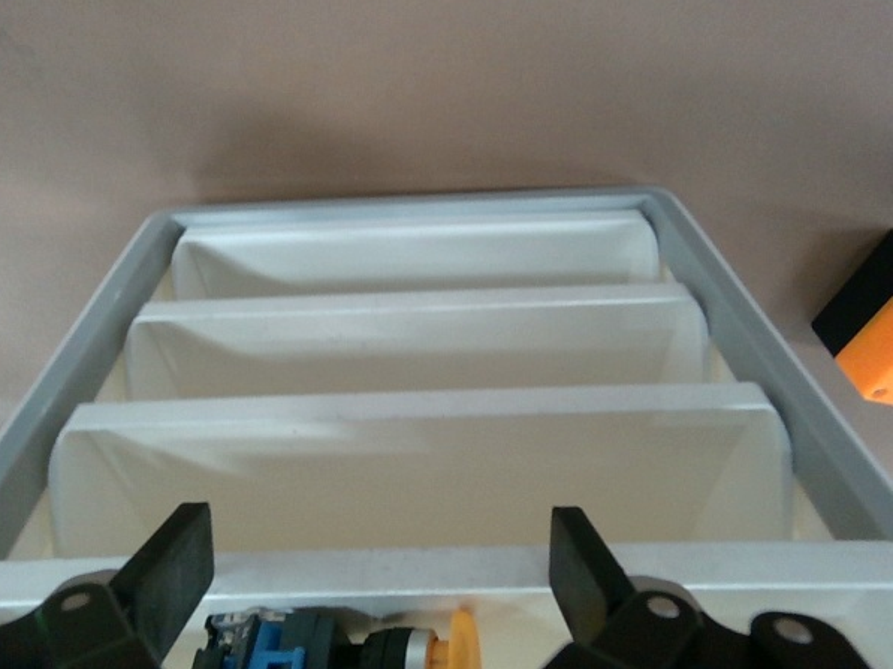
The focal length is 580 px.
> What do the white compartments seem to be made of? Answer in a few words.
Smooth, hard plastic
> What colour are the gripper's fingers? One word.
Black
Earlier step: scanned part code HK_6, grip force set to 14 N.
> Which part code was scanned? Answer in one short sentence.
The scanned part code was HK_6.
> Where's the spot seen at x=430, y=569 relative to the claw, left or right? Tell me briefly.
Right, judging by the image.
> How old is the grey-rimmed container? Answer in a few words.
Can't tell from the photo
